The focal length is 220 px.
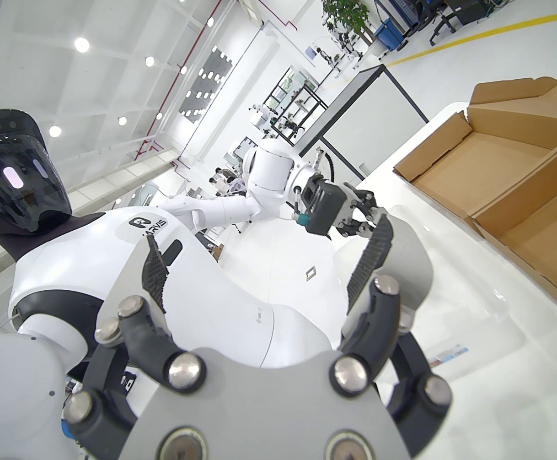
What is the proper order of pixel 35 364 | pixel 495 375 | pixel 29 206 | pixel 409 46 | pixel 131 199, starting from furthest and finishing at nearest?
pixel 131 199, pixel 409 46, pixel 29 206, pixel 495 375, pixel 35 364

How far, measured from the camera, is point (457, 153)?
0.560 m

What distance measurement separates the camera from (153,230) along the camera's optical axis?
379mm

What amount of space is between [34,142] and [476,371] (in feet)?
2.616

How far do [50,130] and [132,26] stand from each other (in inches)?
97.80

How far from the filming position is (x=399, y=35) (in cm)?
366.6

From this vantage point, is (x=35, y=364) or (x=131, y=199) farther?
(x=131, y=199)

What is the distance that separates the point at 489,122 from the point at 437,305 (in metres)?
0.454

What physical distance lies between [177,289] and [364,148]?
987 millimetres

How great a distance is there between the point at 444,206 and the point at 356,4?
16.599 ft

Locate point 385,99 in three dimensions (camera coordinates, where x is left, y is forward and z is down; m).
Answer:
(-0.454, 0.924, -0.558)

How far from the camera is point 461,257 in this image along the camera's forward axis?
1.310ft

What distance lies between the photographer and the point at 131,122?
524.4cm

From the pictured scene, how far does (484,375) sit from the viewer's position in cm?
27.7

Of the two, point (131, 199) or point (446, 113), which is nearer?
point (446, 113)

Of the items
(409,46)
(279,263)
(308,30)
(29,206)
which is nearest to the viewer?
(29,206)

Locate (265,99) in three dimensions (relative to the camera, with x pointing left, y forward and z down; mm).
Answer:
(408, 5409, -3283)

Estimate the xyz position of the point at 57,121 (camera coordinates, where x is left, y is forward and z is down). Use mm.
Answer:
(4210, 3717, -2051)

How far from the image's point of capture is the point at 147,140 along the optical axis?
19.283ft

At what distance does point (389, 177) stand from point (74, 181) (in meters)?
6.894

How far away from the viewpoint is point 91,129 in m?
4.457

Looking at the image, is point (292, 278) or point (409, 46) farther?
point (409, 46)

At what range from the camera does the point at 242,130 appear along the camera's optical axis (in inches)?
224.33
